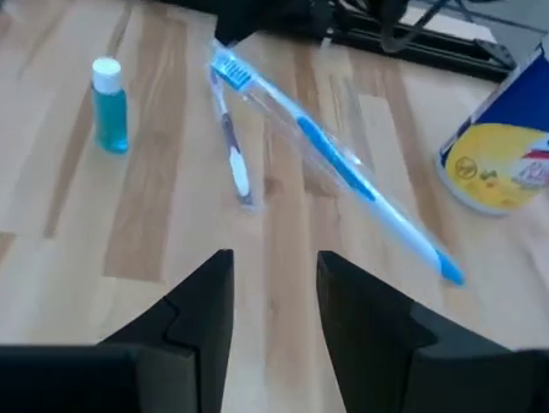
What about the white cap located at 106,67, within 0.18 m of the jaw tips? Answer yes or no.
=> No.
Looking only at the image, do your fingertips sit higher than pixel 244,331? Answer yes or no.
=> Yes.
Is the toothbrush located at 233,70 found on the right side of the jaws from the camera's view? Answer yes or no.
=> No.
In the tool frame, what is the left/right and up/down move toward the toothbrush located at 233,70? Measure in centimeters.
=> The gripper should go 1.4 cm left and 4.4 cm up.
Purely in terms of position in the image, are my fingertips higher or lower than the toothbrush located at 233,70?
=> The fingertips are lower in the image.
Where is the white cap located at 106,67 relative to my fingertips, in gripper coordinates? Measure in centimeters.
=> The TCP reaches the white cap located at 106,67 after a tool-frame translation of 11.6 cm left, 4.3 cm up and 23.8 cm forward.
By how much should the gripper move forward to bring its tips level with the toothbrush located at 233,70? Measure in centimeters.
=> Around 15.1 cm to go.
